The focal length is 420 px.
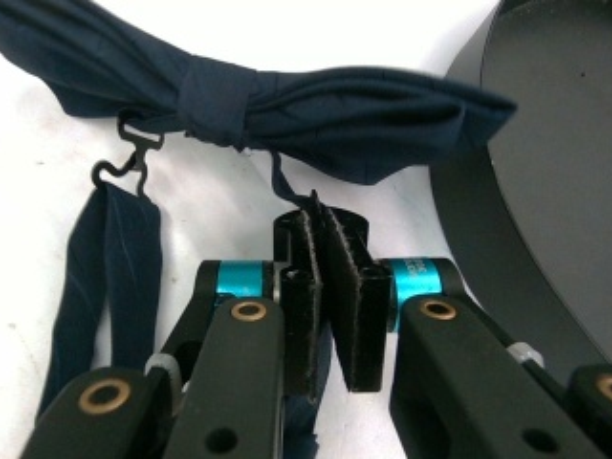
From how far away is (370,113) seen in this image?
8.0cm

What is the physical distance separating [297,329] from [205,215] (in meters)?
0.052

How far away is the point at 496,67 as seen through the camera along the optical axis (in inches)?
5.73

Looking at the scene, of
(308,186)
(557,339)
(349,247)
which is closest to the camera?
(349,247)

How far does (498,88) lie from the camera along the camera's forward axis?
0.471ft

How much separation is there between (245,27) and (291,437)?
0.395 feet

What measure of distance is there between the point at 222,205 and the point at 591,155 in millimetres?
122

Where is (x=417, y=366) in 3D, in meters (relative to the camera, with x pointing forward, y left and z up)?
(0.066, -0.017, -0.021)

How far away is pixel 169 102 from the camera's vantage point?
0.318ft

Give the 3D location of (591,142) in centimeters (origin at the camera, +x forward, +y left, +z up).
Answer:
(14.5, -9.5, 2.9)

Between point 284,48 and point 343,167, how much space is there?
0.062 m

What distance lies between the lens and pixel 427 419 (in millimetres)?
67

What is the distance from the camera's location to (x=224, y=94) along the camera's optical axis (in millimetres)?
93

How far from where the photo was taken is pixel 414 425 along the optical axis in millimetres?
71

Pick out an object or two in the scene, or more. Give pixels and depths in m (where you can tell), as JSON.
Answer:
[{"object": "navy bow tie", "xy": [222, 90]}, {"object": "small black hook", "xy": [138, 152], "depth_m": 0.116}, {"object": "black tray", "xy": [593, 182], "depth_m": 0.141}]

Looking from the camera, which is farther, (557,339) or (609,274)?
(609,274)

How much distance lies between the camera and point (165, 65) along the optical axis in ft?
0.281

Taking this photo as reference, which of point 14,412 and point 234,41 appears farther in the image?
point 234,41
